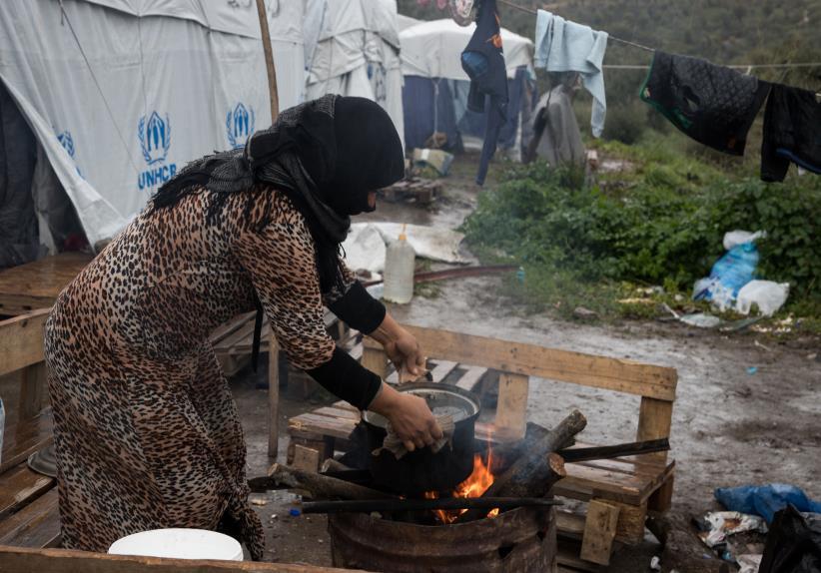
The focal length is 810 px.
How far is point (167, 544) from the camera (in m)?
2.21
